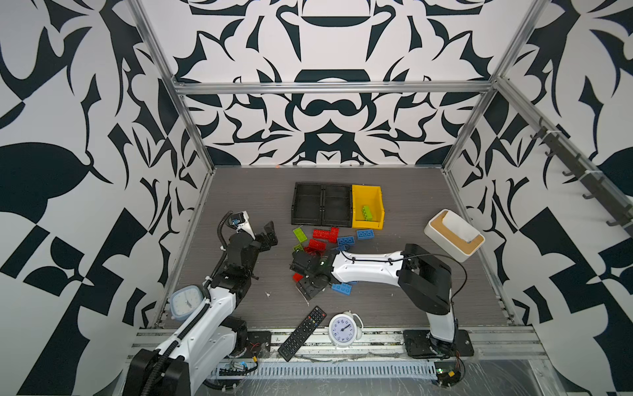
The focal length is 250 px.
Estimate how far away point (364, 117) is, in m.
1.090
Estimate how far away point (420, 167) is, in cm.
128.4
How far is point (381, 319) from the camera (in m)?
0.809
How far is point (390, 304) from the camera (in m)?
0.836
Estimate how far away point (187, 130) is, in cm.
107.9
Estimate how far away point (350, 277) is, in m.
0.599
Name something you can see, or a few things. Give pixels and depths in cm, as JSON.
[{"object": "red lego brick", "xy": [320, 234], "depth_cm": 98.5}, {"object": "white alarm clock", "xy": [345, 329], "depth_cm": 75.7}, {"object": "green flat lego plate", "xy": [298, 232], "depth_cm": 99.6}, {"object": "white cable duct", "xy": [425, 367], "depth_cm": 72.1}, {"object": "black remote control", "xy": [304, 332], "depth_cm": 76.6}]
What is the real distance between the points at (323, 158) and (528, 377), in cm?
105.6
